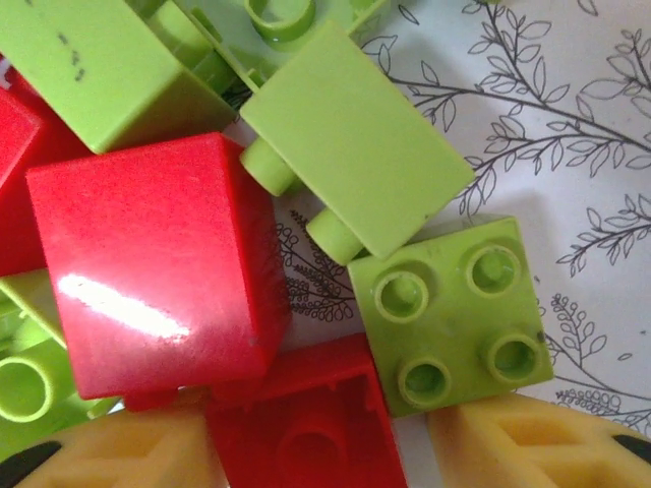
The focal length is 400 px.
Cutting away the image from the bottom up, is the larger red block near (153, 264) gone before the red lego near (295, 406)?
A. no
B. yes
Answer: A.
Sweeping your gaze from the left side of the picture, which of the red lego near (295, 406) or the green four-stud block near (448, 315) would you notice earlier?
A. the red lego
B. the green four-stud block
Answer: A.
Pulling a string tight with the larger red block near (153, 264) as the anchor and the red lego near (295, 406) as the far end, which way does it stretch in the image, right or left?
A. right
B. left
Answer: A.
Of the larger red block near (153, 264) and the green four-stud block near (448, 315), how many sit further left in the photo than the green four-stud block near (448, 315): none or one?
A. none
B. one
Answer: B.
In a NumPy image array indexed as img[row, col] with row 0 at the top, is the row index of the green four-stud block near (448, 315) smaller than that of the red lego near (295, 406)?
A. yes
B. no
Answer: A.
